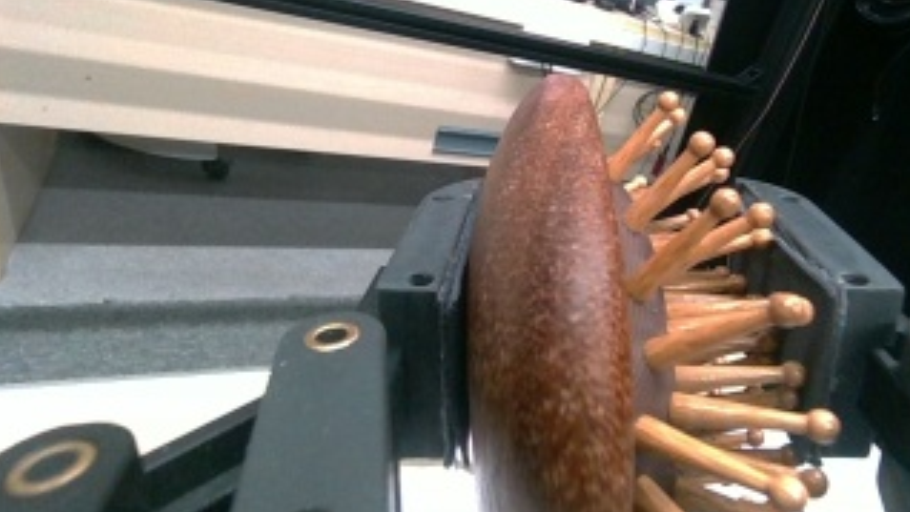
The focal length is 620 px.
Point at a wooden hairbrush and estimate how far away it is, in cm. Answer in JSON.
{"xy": [610, 416], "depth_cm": 6.5}
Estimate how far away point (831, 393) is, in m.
0.082
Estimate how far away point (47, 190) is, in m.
1.418
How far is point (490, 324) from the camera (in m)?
0.074
